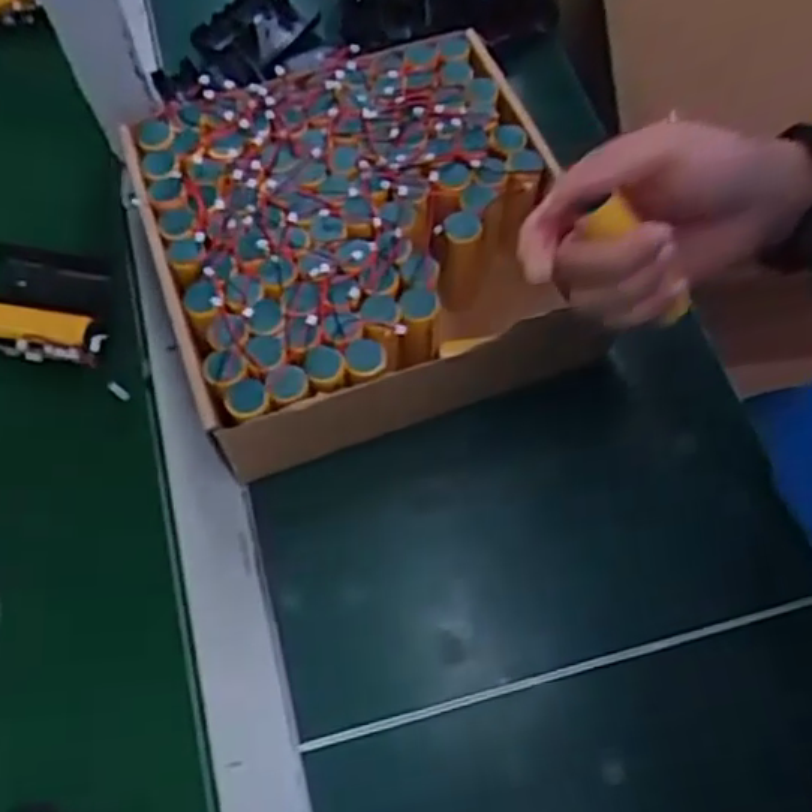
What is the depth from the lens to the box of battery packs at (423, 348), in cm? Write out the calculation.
Edge pixels: (157, 281), (559, 166)
Actual size across the line of sight ≈ 25.3 cm
Size in pixels = √((559 - 157)² + (281 - 166)²) = 418 px
Focal length ≈ 860 px
Distance = focal length · actual size / size in pixels = 860 · 25.3 / 418 = 52.1 cm
